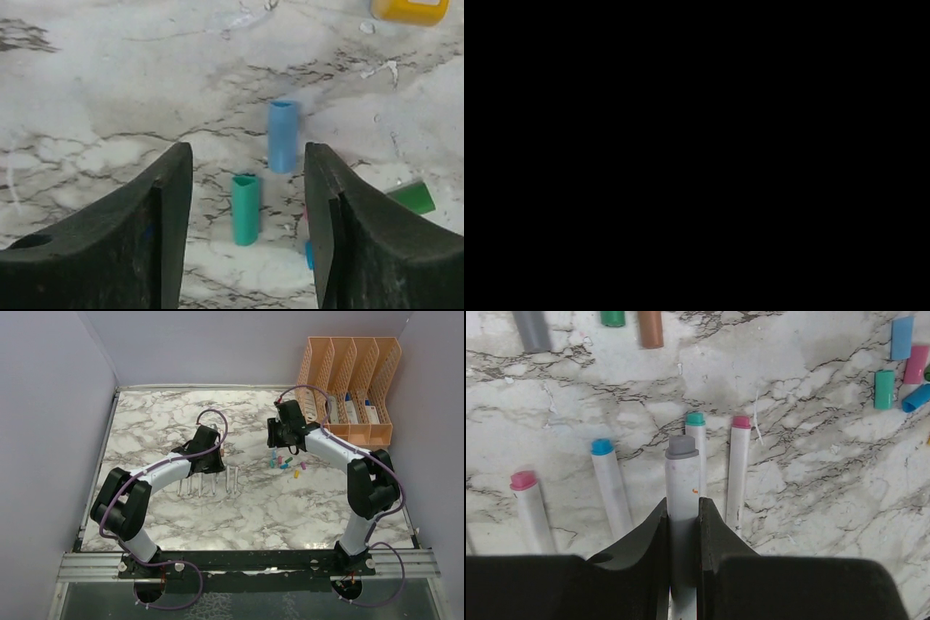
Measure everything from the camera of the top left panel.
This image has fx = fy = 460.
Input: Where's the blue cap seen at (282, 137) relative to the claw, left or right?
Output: From what I can see, right.
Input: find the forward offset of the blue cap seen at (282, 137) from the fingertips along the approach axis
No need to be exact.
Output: 0.03m forward.
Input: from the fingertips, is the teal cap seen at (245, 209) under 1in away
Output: no
